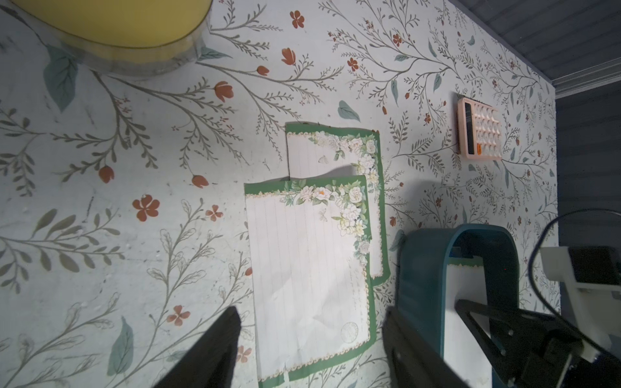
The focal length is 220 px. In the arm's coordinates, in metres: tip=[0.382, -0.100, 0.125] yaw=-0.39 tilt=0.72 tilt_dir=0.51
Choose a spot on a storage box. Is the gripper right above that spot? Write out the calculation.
Storage box: pixel (423, 285)
Spot straight below the gripper: (251, 265)
Offset right in the picture ≈ 0.169 m
Offset up in the picture ≈ -0.030 m
Picture right, in the arm's axes = (cos(yaw), sin(yaw)) = (cos(-0.39), sin(-0.39)) = (0.925, -0.380)
Picture up, in the arm's axes = (-sin(yaw), cos(yaw)) = (0.380, 0.925)
Move = offset right × picture right + offset up × picture up = 0.169 × (0.925, -0.380) + (-0.030) × (0.380, 0.925) = (0.145, -0.092) m
Target = tip + move = (0.382, -0.100) + (0.145, -0.092) = (0.527, -0.192) m
Distance to move = √(0.145² + (-0.092)²) = 0.172 m
Lined up (within 0.02 m)? 0.172 ≥ 0.02, so no
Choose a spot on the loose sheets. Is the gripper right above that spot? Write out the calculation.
Loose sheets: pixel (309, 268)
Spot straight below the gripper: (251, 265)
Offset right in the picture ≈ 0.056 m
Offset up in the picture ≈ -0.009 m
Picture right, in the arm's axes = (cos(yaw), sin(yaw)) = (cos(-0.39), sin(-0.39)) = (0.925, -0.380)
Picture up, in the arm's axes = (-sin(yaw), cos(yaw)) = (0.380, 0.925)
Move = offset right × picture right + offset up × picture up = 0.056 × (0.925, -0.380) + (-0.009) × (0.380, 0.925) = (0.048, -0.030) m
Target = tip + move = (0.382, -0.100) + (0.048, -0.030) = (0.430, -0.130) m
Distance to move = √(0.048² + (-0.030)²) = 0.057 m
Lined up (within 0.02 m)? 0.057 ≥ 0.02, so no
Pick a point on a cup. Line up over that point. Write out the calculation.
Cup: pixel (117, 23)
Spot straight below the gripper: (251, 265)
Offset right in the picture ≈ -0.080 m
Offset up in the picture ≈ 0.126 m
Picture right, in the arm's axes = (cos(yaw), sin(yaw)) = (cos(-0.39), sin(-0.39)) = (0.925, -0.380)
Picture up, in the arm's axes = (-sin(yaw), cos(yaw)) = (0.380, 0.925)
Move = offset right × picture right + offset up × picture up = -0.080 × (0.925, -0.380) + 0.126 × (0.380, 0.925) = (-0.026, 0.147) m
Target = tip + move = (0.382, -0.100) + (-0.026, 0.147) = (0.356, 0.047) m
Distance to move = √((-0.026)² + 0.147²) = 0.149 m
Lined up before moving (within 0.02 m)? 0.149 ≥ 0.02, so no
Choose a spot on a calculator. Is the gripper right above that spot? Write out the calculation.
Calculator: pixel (479, 131)
Spot straight below the gripper: (251, 265)
Offset right in the picture ≈ 0.348 m
Offset up in the picture ≈ 0.160 m
Picture right, in the arm's axes = (cos(yaw), sin(yaw)) = (cos(-0.39), sin(-0.39)) = (0.925, -0.380)
Picture up, in the arm's axes = (-sin(yaw), cos(yaw)) = (0.380, 0.925)
Move = offset right × picture right + offset up × picture up = 0.348 × (0.925, -0.380) + 0.160 × (0.380, 0.925) = (0.383, 0.016) m
Target = tip + move = (0.382, -0.100) + (0.383, 0.016) = (0.765, -0.084) m
Distance to move = √(0.383² + 0.016²) = 0.383 m
Lined up (within 0.02 m)? 0.383 ≥ 0.02, so no
